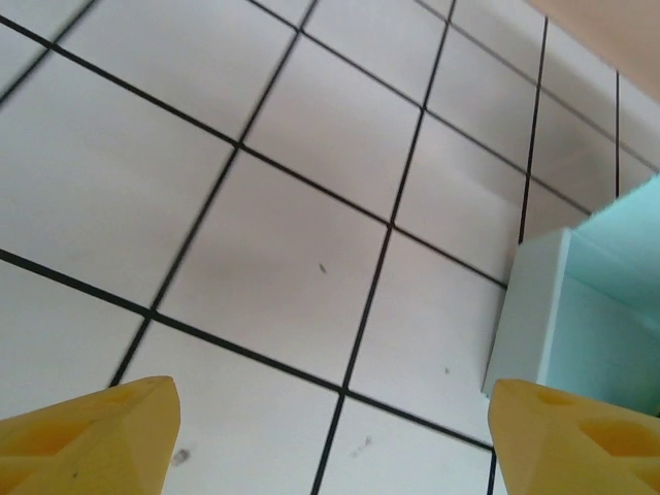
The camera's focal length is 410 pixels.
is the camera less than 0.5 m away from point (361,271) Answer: Yes.
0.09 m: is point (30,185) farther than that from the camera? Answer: Yes.
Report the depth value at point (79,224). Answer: Approx. 0.180 m.
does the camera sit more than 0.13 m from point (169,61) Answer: Yes.
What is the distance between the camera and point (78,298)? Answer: Approx. 0.171 m.
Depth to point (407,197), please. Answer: Approx. 0.259 m.
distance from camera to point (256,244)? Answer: Approx. 0.210 m.
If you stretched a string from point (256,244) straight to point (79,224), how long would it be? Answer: Approx. 0.080 m.
